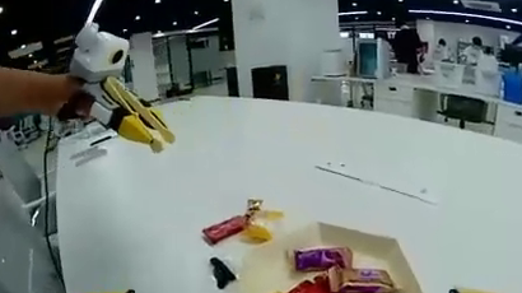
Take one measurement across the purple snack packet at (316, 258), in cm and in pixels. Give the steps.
True span ~ 7.4 cm
Endpoints: (293, 261), (352, 256)
Apparent span = sqrt((352 - 293)**2 + (261 - 256)**2) = 59 px
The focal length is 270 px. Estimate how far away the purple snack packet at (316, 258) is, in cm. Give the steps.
Depth = focal length * true span / apparent span = 270 * 7.4 / 59 = 33.9 cm
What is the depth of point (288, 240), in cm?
35.6
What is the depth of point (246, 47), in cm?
319.1
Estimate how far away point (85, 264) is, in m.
0.332
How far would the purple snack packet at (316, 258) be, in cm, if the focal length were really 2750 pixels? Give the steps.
Depth = focal length * true span / apparent span = 2750 * 7.4 / 59 = 344.9 cm
